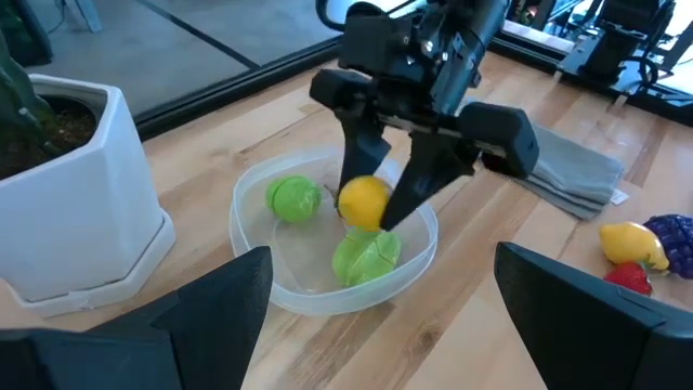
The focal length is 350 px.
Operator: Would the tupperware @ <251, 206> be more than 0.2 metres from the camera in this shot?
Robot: yes
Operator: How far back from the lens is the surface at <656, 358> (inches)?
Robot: About 2.2 inches from the camera.
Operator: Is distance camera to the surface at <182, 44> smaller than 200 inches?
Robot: yes
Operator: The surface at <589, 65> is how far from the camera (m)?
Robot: Around 0.596 metres.
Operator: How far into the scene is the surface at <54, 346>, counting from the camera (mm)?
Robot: 38 millimetres or so.
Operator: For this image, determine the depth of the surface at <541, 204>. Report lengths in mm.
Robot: The camera is 406 millimetres from the surface at <541, 204>.
